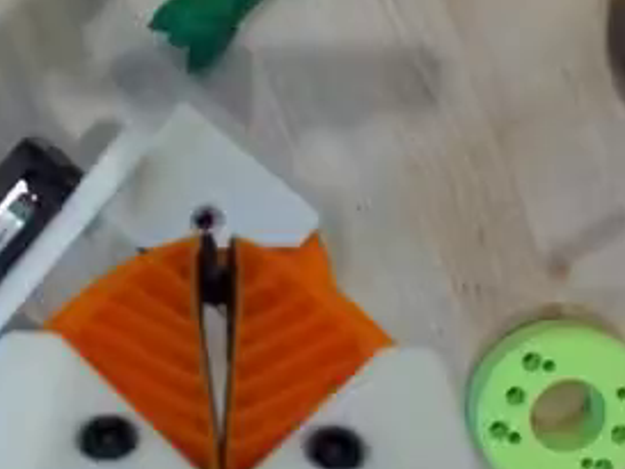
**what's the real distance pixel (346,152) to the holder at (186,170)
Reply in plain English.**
A string stretched from pixel (346,152) to the holder at (186,170) would measure 191 millimetres.

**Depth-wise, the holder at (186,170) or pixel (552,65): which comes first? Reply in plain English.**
From the camera's viewpoint, the closer of the holder at (186,170) and pixel (552,65) is the holder at (186,170).

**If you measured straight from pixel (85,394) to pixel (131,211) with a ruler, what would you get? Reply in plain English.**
The vector from pixel (85,394) to pixel (131,211) has a length of 130 millimetres.

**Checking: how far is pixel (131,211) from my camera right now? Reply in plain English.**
The range from the camera to pixel (131,211) is 228 millimetres.

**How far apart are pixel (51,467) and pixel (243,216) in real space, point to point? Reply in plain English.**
Pixel (243,216) lies at a distance from pixel (51,467) of about 146 millimetres.

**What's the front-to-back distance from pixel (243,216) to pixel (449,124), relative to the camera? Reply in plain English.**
The depth offset of pixel (449,124) relative to pixel (243,216) is 183 millimetres.

